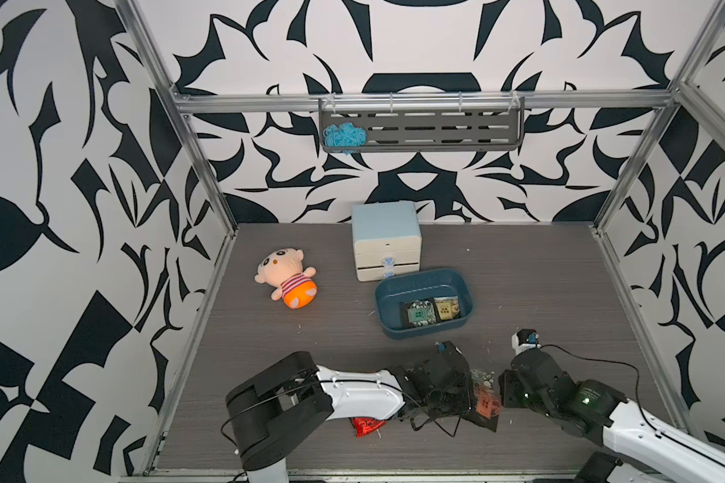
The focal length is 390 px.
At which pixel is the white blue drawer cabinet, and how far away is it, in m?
(387, 236), 0.986 m
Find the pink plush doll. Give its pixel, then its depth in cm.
(284, 270), 102.0 cm
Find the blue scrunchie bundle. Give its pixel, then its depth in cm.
(348, 133), 92.5 cm
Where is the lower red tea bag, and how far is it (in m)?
(362, 425), 0.826 m
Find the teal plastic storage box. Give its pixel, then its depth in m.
(431, 299), 1.042 m
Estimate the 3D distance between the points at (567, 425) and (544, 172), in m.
0.768
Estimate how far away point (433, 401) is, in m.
0.712
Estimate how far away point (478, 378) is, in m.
0.907
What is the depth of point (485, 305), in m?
1.041
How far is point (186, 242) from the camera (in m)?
1.030
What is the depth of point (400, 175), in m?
1.138
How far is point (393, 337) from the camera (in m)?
0.957
